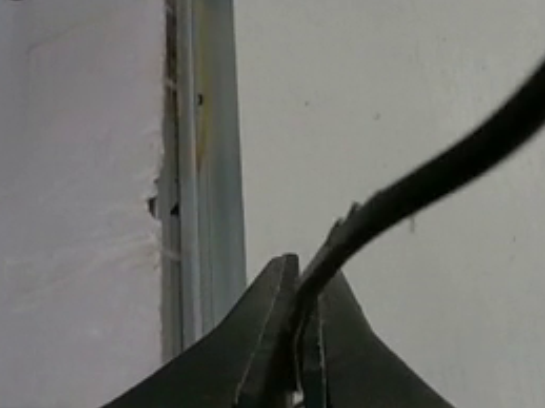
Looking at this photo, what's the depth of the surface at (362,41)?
Roughly 37.1 centimeters.
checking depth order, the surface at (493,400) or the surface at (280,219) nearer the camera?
The nearer one is the surface at (493,400).
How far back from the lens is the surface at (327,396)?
Close to 8.6 centimeters.
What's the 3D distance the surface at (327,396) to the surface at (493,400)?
~21.5 centimeters
